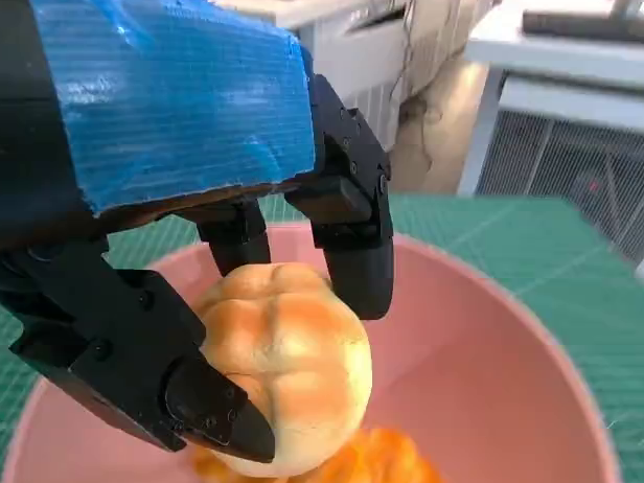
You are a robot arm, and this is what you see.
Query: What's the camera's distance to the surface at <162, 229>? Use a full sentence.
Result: The distance between the lens and the surface at <162, 229> is 372 millimeters.
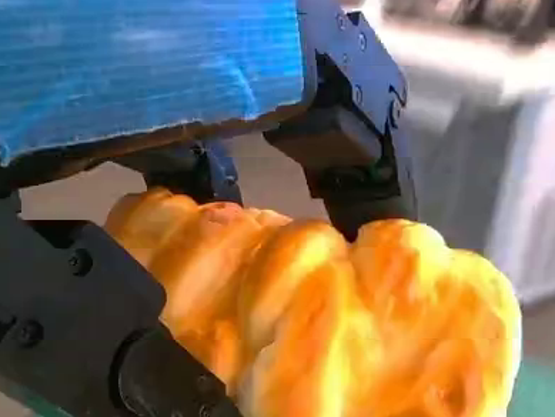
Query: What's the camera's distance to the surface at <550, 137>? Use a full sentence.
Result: The distance between the lens and the surface at <550, 137> is 1262 millimeters.
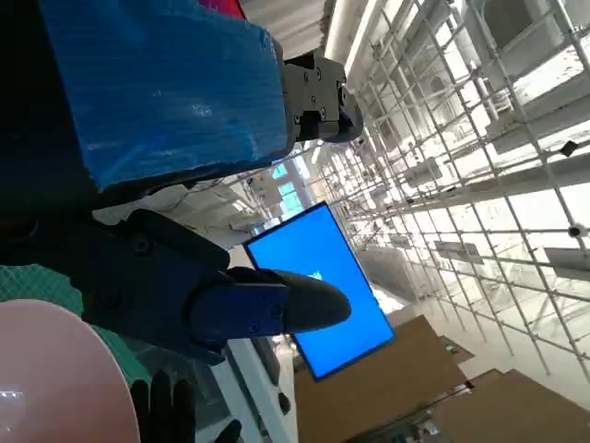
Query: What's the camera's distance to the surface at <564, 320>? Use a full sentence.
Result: The distance between the lens and the surface at <564, 320> is 3290 millimeters.
